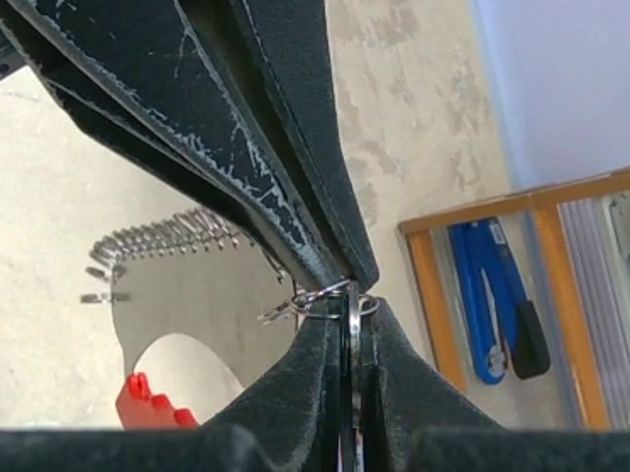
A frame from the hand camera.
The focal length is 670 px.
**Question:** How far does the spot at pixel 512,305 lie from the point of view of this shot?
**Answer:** 57.2cm

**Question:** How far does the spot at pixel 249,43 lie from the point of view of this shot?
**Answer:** 11.1cm

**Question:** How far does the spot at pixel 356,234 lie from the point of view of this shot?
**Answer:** 14.7cm

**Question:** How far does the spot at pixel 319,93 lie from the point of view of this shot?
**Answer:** 12.4cm

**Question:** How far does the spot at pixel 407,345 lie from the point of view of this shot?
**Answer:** 11.1cm

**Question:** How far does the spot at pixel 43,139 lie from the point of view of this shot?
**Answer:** 43.6cm

